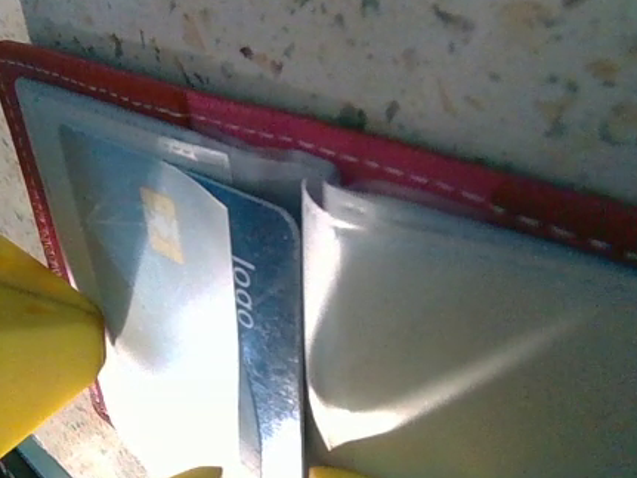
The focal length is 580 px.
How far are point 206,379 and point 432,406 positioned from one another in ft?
0.152

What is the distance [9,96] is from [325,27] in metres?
0.073

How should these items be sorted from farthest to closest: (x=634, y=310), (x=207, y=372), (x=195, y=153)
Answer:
(x=207, y=372)
(x=195, y=153)
(x=634, y=310)

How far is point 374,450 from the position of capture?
77 millimetres

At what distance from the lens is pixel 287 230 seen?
7.1cm

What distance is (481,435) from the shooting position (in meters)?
0.065

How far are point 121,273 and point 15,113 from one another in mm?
37

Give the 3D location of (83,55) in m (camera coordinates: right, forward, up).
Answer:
(-0.040, 0.098, 0.032)

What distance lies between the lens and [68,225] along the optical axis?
0.366ft

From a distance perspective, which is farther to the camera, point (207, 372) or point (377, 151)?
point (207, 372)

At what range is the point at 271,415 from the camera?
0.090 metres

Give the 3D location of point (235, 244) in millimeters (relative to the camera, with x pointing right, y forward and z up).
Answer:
(-11, 78, -1)

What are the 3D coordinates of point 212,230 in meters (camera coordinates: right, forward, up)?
(-0.015, 0.080, 0.001)

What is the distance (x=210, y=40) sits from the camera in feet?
0.249

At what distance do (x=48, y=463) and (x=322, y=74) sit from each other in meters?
0.293

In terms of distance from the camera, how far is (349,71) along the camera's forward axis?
0.064m

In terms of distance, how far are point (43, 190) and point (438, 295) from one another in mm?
87

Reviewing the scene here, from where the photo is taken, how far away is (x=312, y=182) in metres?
0.067

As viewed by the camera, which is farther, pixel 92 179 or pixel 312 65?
pixel 92 179

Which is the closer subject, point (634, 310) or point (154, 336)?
point (634, 310)

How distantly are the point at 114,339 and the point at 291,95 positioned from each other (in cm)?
7.5

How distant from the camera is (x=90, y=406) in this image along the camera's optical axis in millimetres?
181

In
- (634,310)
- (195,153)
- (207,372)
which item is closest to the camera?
(634,310)
